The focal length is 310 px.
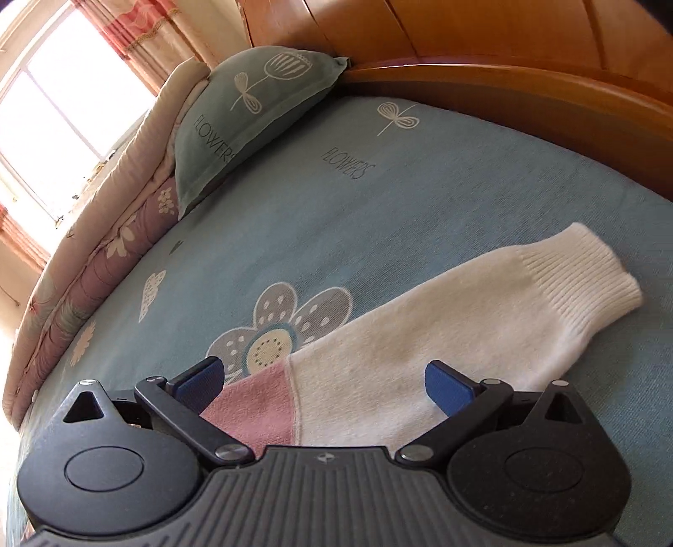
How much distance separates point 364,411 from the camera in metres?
0.158

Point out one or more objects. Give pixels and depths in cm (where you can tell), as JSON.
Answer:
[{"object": "curtained window", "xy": [63, 110]}, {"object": "bed", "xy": [421, 202], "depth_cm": 24.7}]

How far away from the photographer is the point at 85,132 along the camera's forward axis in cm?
164.2

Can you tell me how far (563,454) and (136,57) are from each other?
2403mm

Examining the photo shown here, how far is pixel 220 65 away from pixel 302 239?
0.602m

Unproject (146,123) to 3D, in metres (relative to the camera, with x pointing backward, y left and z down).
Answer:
(-0.580, 0.428, -0.393)

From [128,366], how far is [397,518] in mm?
461

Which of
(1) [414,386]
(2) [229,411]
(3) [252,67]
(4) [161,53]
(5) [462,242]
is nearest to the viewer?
(1) [414,386]

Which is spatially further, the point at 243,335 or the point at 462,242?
the point at 243,335

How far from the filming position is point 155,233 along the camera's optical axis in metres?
0.687

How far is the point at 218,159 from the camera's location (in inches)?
20.95

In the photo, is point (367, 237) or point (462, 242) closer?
point (462, 242)

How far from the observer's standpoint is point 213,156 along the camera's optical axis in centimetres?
52.8

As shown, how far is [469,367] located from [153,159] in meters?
0.785

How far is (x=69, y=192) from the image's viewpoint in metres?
1.823

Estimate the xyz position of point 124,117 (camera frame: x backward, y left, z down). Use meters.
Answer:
(-1.724, 1.516, -1.284)

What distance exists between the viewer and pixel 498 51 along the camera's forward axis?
0.191 metres

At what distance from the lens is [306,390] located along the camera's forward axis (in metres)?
0.191
